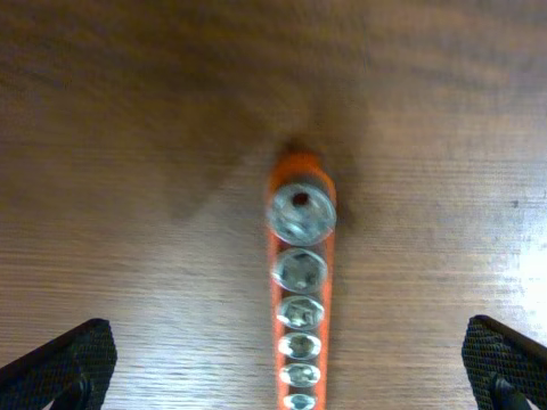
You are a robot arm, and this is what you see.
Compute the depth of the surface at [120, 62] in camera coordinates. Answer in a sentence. The camera is separated from the surface at [120, 62] by 3.8 in.
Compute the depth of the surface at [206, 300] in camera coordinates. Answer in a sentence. The camera is separated from the surface at [206, 300] by 5.2 in.
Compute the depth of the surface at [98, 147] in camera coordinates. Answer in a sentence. The camera is separated from the surface at [98, 147] by 4.3 in.
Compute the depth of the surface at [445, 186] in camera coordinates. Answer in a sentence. The camera is separated from the surface at [445, 186] by 4.1 in.
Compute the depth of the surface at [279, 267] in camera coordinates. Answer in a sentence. The camera is separated from the surface at [279, 267] by 3.8 in.
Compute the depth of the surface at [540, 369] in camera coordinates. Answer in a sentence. The camera is separated from the surface at [540, 369] by 2.6 in.
